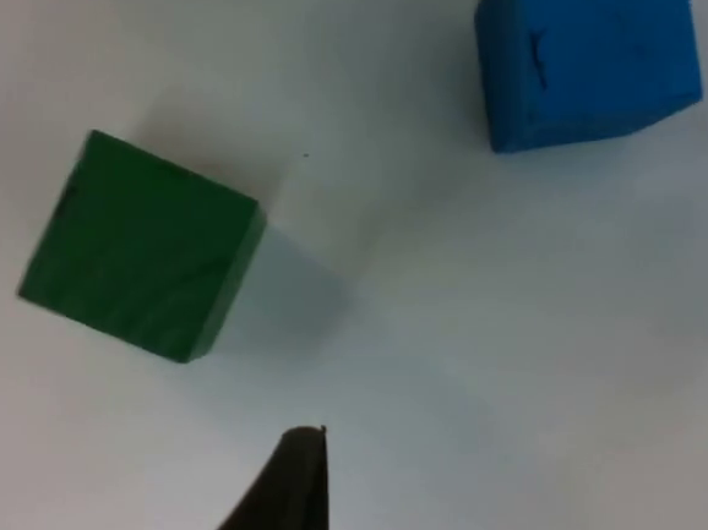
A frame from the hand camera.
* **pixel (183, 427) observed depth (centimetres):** 24.9
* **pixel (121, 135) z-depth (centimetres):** 25.4
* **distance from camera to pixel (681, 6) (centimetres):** 21.6
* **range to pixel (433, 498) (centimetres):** 25.4
